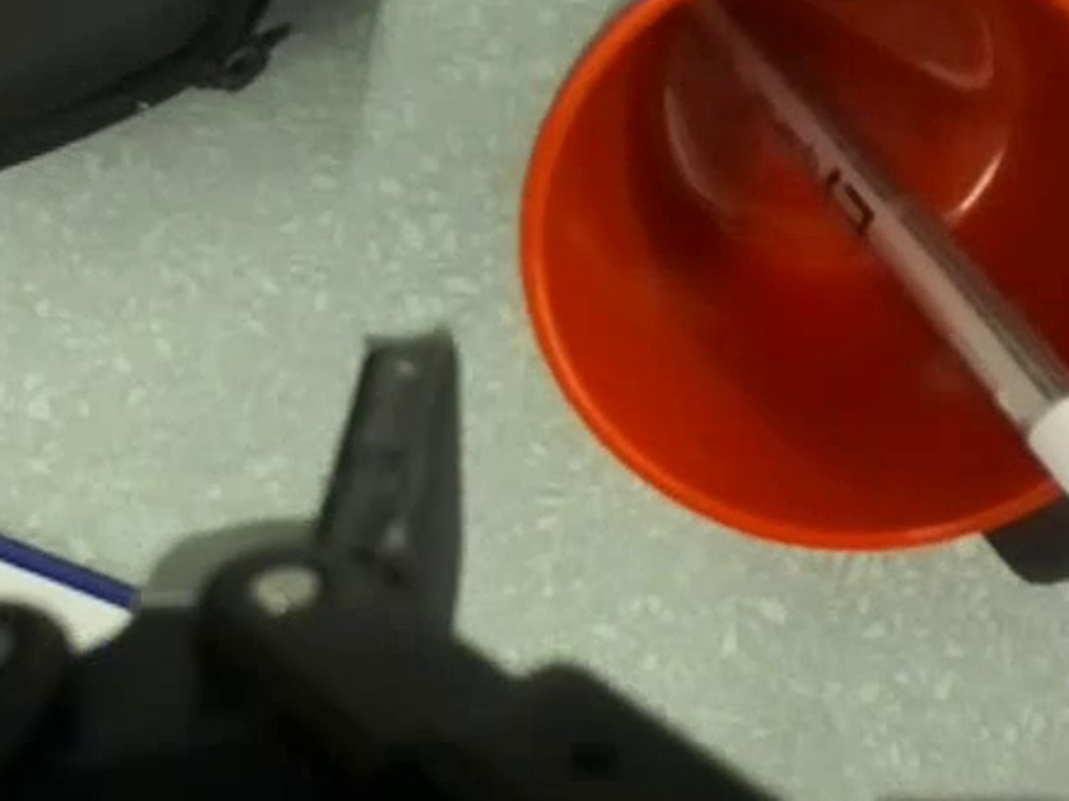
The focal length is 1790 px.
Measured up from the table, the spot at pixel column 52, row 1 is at 5 cm.
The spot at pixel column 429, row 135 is 0 cm above the table.
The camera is 31 cm above the table.
